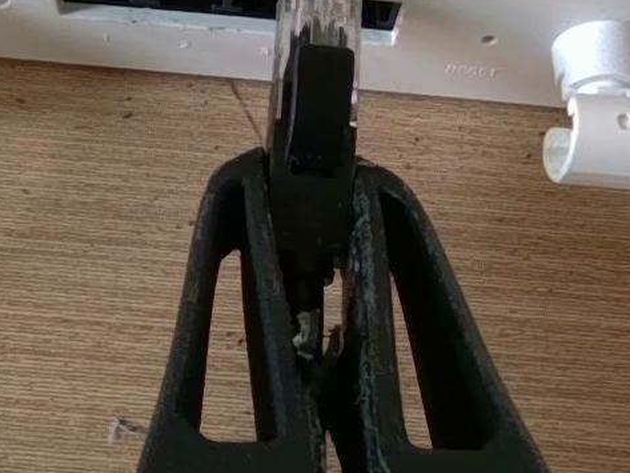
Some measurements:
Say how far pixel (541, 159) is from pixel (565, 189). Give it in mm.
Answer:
7 mm.
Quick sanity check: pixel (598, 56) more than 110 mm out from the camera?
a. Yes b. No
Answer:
a
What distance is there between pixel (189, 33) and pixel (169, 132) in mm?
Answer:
19 mm.
